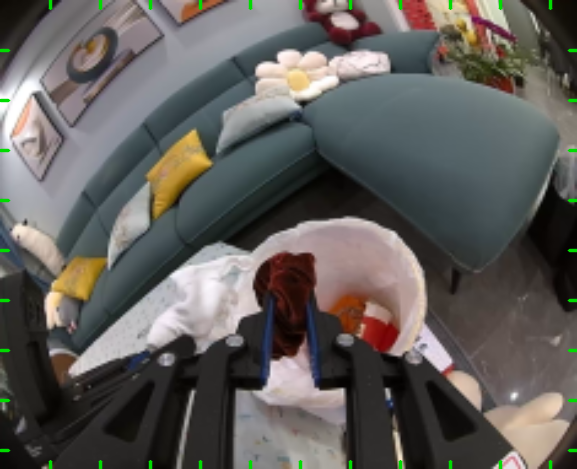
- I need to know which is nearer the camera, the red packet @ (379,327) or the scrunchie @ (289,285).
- the scrunchie
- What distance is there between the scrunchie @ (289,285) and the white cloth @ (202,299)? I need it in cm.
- 8.2 cm
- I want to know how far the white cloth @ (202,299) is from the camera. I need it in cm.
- 16.0 cm
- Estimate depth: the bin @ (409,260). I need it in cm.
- 22.8 cm
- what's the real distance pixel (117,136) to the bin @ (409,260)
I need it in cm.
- 178.9 cm
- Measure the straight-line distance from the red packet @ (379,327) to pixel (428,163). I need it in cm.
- 34.3 cm
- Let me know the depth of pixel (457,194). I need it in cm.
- 32.7 cm
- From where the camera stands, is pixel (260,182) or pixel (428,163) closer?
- pixel (428,163)
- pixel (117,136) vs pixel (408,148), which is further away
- pixel (117,136)
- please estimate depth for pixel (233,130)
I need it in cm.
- 89.6 cm
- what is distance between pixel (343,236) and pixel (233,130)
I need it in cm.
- 82.5 cm
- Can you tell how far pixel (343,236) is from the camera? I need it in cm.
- 32.7 cm
